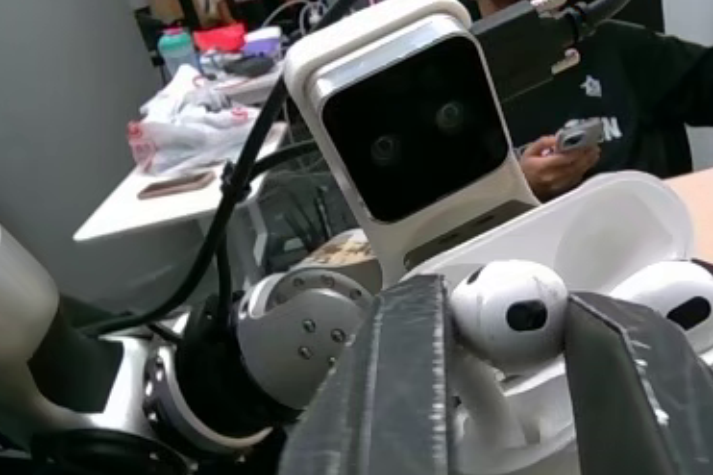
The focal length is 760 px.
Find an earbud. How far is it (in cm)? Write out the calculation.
Location: (508, 308)
Edges: (500, 371), (514, 260)
Span in pixels = √((514 - 500)² + (371 - 260)²) = 112 px
Real span ≈ 1.5 cm
Distance from the camera = focal length × real span / span in pixels = 760 × 1.5 / 112 = 10.2 cm
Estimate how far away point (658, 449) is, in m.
0.065
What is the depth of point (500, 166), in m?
0.189
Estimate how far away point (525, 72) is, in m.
0.196
